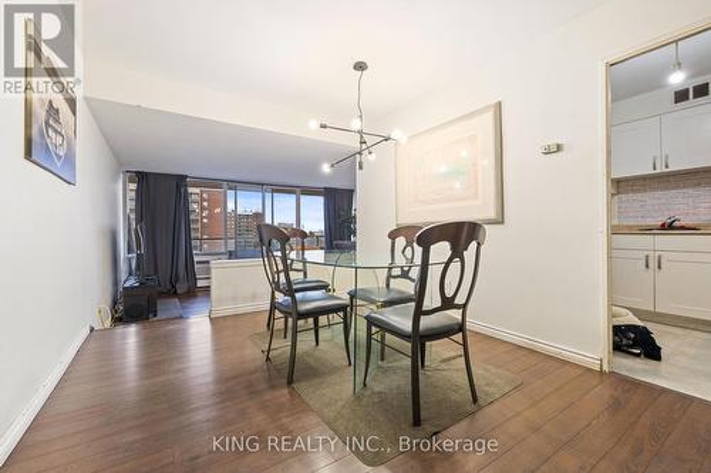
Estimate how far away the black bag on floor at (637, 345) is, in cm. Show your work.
Edges: (612, 337), (661, 348)
True size: about 37.3 cm
Size in the image = sqrt((661 - 612)^2 + (348 - 337)^2) = 50 px
Focal length: about 300 px
Distance = focal length * true size / size in the image = 300 * 37.3 / 50 = 223.8 cm
